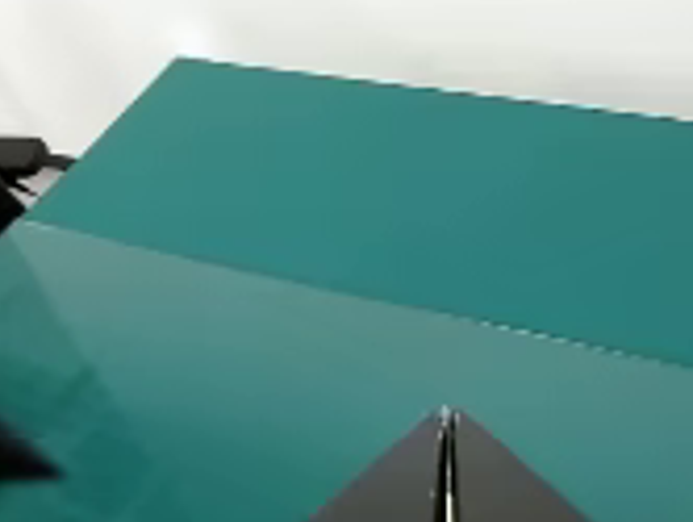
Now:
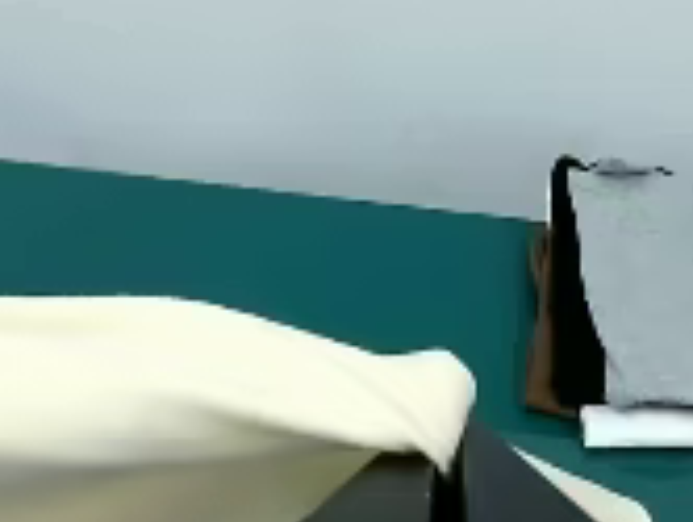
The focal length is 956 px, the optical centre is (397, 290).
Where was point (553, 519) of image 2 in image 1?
on the gripper
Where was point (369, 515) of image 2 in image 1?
on the gripper
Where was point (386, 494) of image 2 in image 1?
on the gripper
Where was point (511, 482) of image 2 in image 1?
on the gripper
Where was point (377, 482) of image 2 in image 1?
on the gripper
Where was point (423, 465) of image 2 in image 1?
on the gripper
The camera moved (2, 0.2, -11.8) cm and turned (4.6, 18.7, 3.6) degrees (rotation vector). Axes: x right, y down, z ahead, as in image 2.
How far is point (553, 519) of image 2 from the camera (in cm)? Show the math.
Same point in image 1: it moves with the camera, so can't triangulate
Depth ≈ 12.3 cm
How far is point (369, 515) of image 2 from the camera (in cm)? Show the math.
Same point in image 1: it moves with the camera, so can't triangulate
Depth ≈ 12.5 cm
